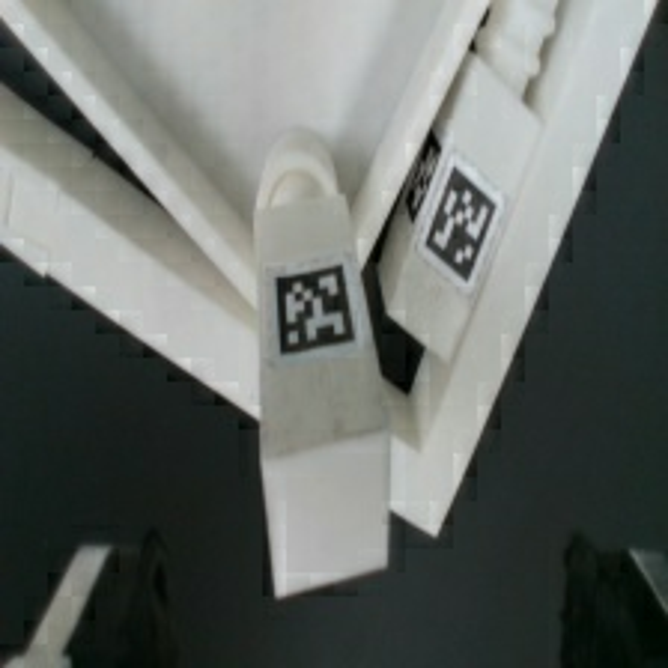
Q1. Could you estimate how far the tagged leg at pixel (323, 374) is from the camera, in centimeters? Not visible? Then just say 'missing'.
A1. I'd estimate 12 cm.

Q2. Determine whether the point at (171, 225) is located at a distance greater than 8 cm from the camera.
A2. yes

